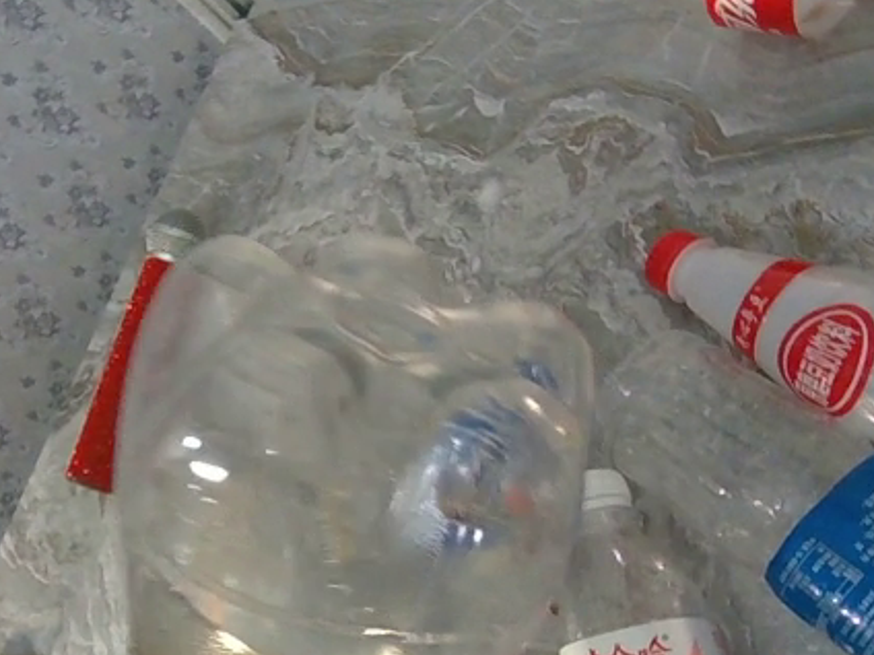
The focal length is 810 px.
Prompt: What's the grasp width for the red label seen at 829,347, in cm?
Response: The width of the red label seen at 829,347 is 3.3 centimeters.

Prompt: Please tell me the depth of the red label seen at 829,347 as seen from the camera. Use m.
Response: In this image, the depth of the red label seen at 829,347 is roughly 0.295 meters.

